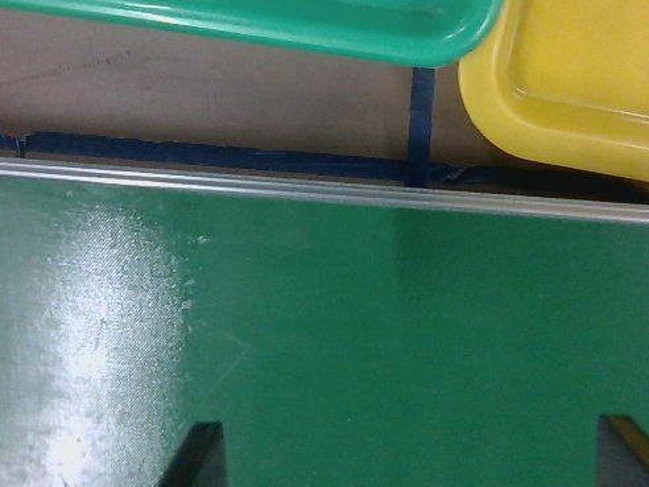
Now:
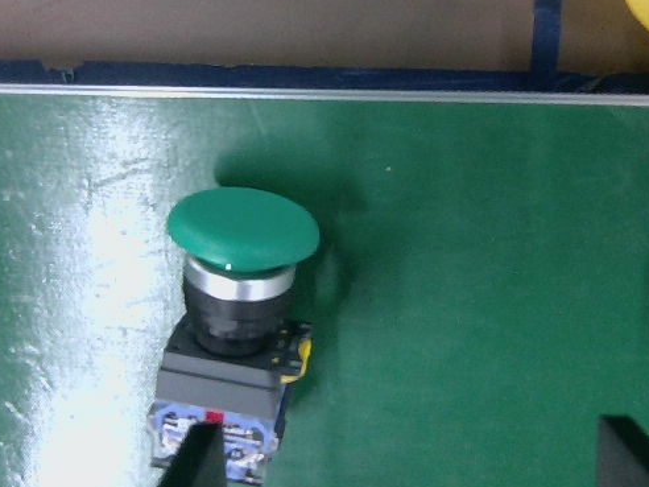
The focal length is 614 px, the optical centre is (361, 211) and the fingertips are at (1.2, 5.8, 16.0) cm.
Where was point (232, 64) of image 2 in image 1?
[160, 140]
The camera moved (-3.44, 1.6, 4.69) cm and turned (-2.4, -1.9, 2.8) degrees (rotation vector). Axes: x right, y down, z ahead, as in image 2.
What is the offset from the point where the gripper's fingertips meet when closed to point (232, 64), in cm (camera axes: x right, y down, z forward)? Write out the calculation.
In image 1: (160, 140)
Lens distortion: small
With the camera's turn undone = (160, 140) rotated by (2.4, 1.9, -2.8) degrees = (177, 124)
Shift in y = 124 − 64 = 60 px
Pixels from centre = 124 − 211 = -87 px
Depth = (focal length × move down − pixels from centre × move ahead) ÷ shift = (614 × 1.6 − (-87) × 4.69) ÷ 60 = (982.4 − (-408.03)) ÷ 60 = 1390.43 ÷ 60 = 23.2 cm
Right of the camera = (x − centre x) × depth ÷ focal length = (232 − 361) × 23.2 ÷ 614 = -4.9 cm
Down from the camera = (y − centre y) × depth ÷ focal length = (64 − 211) × 23.2 ÷ 614 = -5.6 cm
From the fingertips = (right, down, depth) − fingertips = (-4.9, -5.6, 23.2) − (1.2, 5.8, 16.0) = (-6.1, -11.4, 7.2) cm
Is that point where the fingertips would close? no
